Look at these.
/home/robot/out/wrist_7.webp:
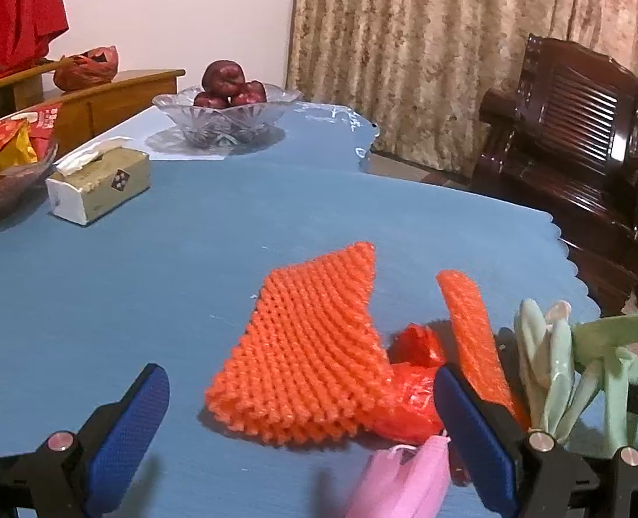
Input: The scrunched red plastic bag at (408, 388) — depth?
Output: 17.9 centimeters
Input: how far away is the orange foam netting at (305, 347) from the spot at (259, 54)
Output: 234.0 centimeters
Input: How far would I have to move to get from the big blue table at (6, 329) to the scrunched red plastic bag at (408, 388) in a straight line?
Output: 31.7 centimeters
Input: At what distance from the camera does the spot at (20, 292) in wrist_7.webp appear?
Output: 25.8 centimeters
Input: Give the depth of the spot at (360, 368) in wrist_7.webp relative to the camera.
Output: 17.2 centimeters
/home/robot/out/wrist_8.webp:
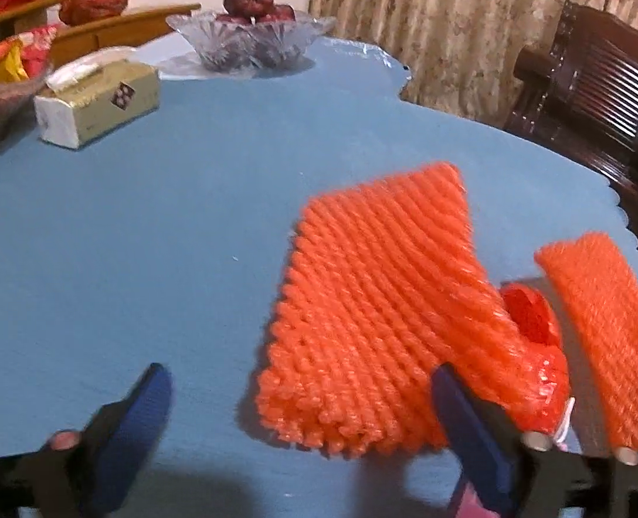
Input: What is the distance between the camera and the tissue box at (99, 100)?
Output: 27.1 centimeters
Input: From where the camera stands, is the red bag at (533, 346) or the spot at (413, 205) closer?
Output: the red bag at (533, 346)
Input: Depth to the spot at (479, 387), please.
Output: 11.2 centimeters
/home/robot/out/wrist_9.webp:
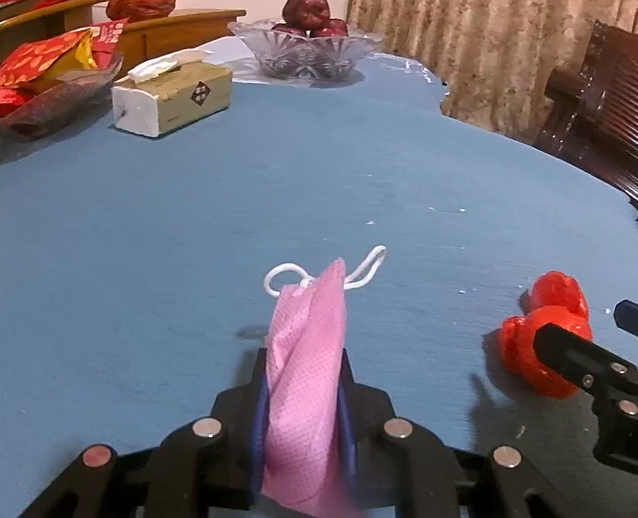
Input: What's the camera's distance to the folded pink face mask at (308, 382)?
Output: 8.8 centimeters
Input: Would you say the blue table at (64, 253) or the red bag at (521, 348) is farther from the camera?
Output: the blue table
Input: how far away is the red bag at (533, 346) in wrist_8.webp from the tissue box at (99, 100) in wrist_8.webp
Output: 37.5 centimeters
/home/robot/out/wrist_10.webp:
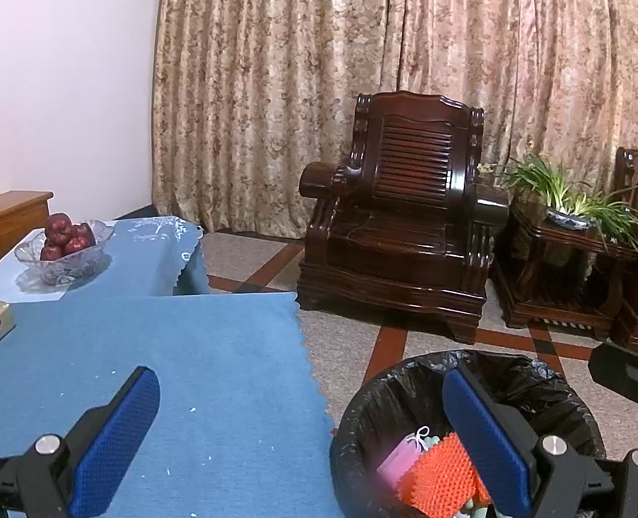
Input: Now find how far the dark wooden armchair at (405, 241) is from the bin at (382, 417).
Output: 109.5 centimeters
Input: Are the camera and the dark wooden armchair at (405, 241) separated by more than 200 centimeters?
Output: no
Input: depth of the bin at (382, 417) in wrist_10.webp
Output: 42.3 centimeters
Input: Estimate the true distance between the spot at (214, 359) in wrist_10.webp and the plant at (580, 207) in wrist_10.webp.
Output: 166.8 centimeters
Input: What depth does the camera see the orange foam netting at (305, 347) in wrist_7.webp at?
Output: 20.6 centimeters
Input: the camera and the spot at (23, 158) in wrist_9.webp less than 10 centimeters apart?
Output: no
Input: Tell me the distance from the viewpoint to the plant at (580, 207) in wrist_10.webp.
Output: 135.1 centimeters
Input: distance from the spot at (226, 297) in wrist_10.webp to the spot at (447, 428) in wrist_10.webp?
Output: 44.5 centimeters
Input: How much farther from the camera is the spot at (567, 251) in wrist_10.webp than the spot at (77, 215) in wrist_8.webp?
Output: 162.3 centimeters
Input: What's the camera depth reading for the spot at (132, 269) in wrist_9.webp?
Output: 20.0 centimeters
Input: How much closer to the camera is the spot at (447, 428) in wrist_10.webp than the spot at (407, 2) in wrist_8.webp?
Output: 119.5 centimeters
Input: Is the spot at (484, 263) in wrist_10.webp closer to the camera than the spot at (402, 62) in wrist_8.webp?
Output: yes
